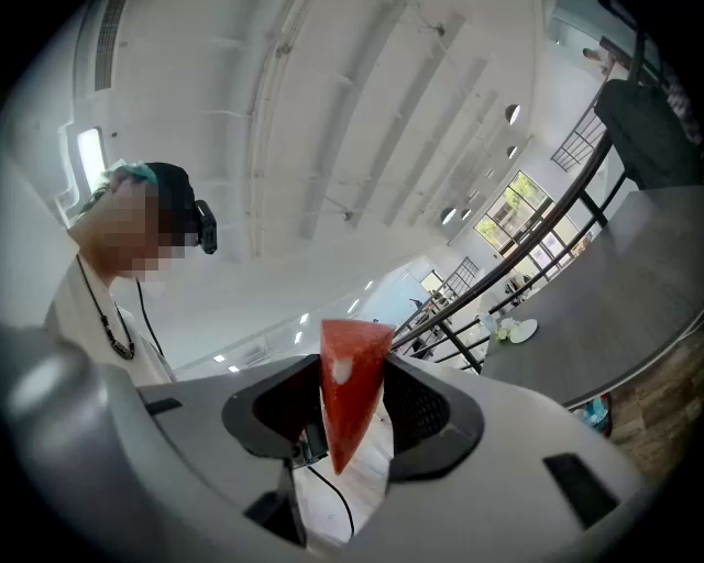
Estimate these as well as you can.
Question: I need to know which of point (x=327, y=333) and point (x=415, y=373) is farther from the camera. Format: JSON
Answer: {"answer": "point (x=327, y=333)"}

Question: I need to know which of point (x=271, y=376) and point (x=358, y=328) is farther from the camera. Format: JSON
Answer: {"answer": "point (x=358, y=328)"}

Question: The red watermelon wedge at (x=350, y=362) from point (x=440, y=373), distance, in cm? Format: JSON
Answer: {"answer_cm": 4.3}

